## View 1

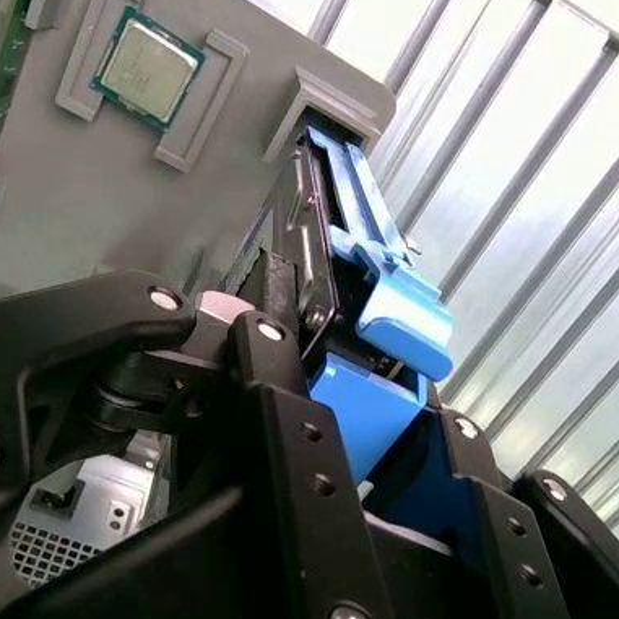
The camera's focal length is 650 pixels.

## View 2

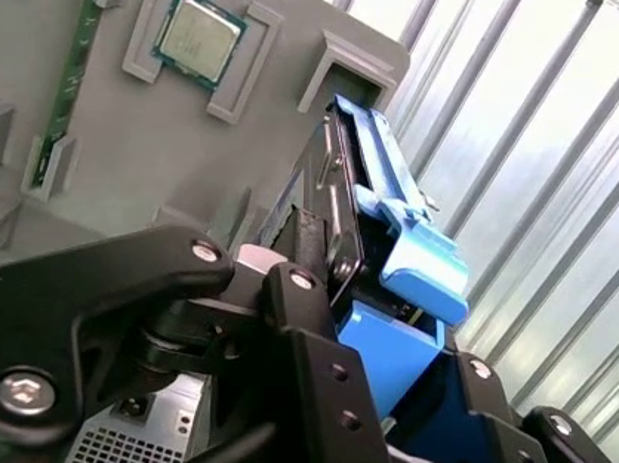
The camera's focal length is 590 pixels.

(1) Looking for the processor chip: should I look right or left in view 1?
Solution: left
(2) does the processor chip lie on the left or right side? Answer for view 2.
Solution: left
